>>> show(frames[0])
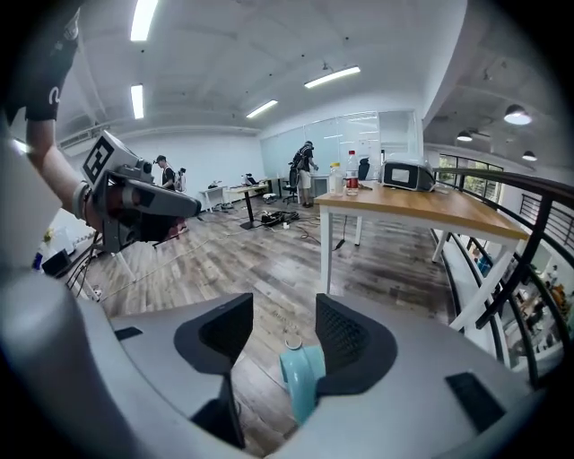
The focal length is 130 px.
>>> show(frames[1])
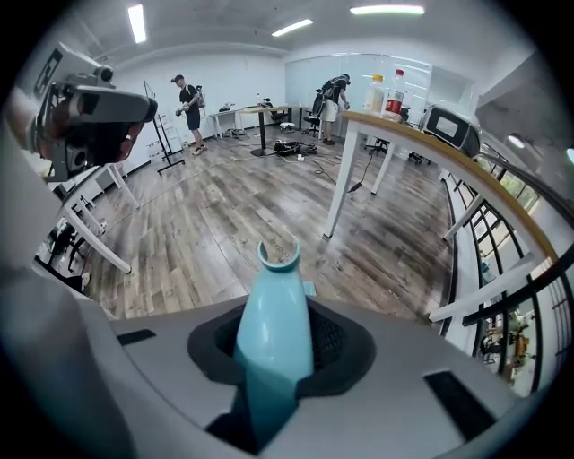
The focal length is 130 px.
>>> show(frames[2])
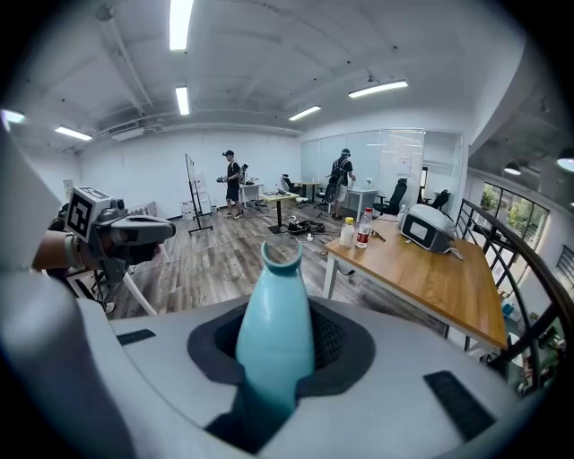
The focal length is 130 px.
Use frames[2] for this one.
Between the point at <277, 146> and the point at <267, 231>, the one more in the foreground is the point at <267, 231>.
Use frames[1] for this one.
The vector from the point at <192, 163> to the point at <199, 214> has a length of 1.79 metres.
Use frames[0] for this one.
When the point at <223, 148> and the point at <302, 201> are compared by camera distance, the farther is the point at <223, 148>.
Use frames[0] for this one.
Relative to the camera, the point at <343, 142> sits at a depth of 3.25 metres.
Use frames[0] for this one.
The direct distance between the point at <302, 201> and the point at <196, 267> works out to 2.87 metres.
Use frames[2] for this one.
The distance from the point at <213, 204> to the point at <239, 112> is 3.27 metres.
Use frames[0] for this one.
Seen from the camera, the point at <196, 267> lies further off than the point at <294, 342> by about 0.82 metres.
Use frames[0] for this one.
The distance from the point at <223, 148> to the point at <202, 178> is 1.40 metres.
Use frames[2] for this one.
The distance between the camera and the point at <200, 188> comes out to 3.90 metres.
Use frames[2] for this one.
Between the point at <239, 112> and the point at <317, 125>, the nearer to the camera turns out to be the point at <239, 112>.
